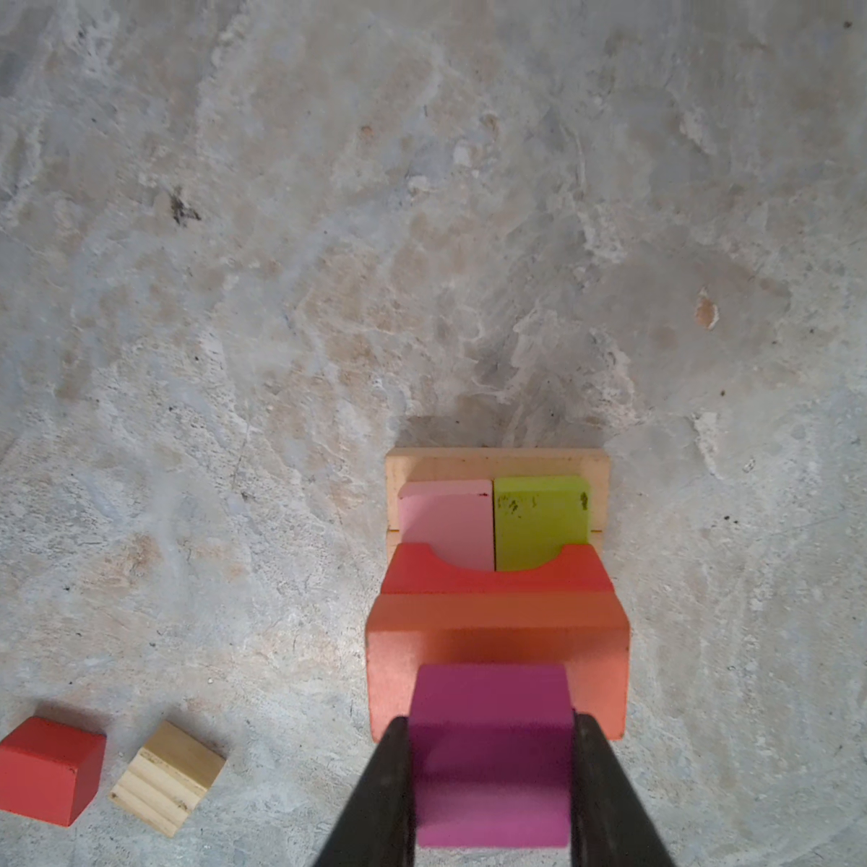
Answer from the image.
A string stretched from the magenta cube at (x=492, y=720) to the orange bar at (x=420, y=627) would measure 2.9cm.
The estimated width of the tan cube at (x=174, y=769) is 2.9cm.
The camera sees the tan cube at (x=174, y=769) at a depth of 18.9cm.
